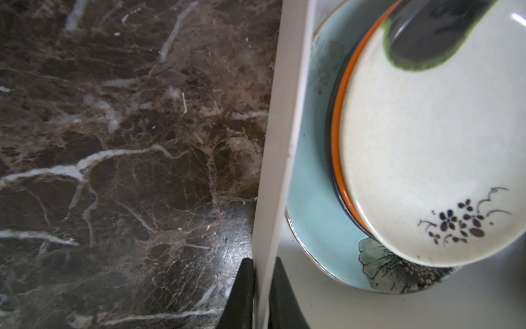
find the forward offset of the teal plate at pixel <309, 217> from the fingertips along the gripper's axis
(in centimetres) 3.6 centimetres.
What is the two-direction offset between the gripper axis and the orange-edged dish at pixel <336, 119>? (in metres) 0.043 metres right, 0.062 metres up.
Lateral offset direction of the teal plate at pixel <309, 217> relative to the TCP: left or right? Right.
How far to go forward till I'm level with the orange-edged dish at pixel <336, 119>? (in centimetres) 4.0 centimetres.
